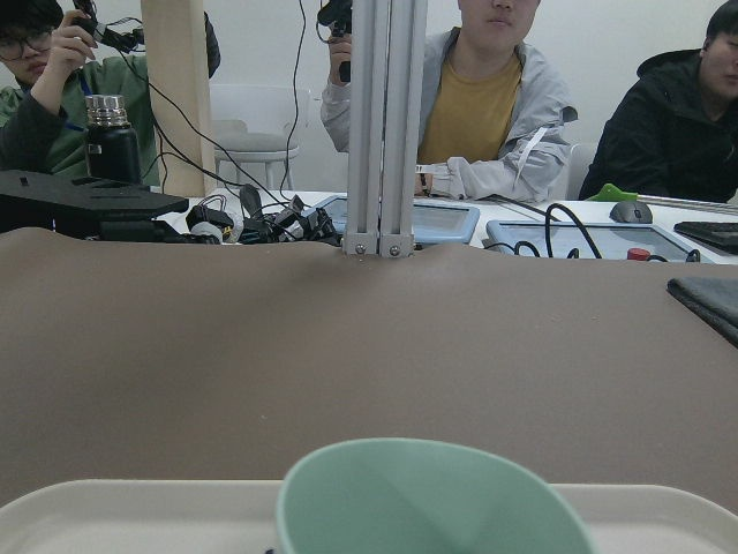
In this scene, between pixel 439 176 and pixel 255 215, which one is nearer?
pixel 255 215

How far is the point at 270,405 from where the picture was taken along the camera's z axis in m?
0.303

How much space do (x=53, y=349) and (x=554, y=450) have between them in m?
0.313

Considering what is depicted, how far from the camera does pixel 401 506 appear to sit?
184mm

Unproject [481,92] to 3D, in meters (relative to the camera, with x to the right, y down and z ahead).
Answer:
(0.266, -0.445, 1.276)

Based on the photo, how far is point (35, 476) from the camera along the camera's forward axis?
24.6cm

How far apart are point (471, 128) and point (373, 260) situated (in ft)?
2.947

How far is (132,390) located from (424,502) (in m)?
0.201

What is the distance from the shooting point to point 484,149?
1.318 metres

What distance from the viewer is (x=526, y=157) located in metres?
1.170

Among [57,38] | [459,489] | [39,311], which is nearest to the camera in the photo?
[459,489]

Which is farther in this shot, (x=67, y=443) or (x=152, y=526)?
(x=67, y=443)

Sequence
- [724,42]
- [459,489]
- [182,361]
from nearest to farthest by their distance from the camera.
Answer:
1. [459,489]
2. [182,361]
3. [724,42]

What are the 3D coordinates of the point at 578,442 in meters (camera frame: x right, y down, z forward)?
(0.110, 0.086, 0.283)

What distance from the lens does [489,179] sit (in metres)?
1.182

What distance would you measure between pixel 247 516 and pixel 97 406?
4.93 inches

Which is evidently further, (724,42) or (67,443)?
(724,42)

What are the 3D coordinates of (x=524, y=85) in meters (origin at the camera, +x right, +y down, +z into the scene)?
(0.367, -0.461, 1.273)

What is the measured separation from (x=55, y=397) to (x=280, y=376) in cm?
12.6

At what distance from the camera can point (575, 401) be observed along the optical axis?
12.48 inches

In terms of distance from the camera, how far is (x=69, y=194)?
1.994 ft

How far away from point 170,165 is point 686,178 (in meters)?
1.359

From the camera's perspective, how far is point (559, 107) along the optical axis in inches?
48.74
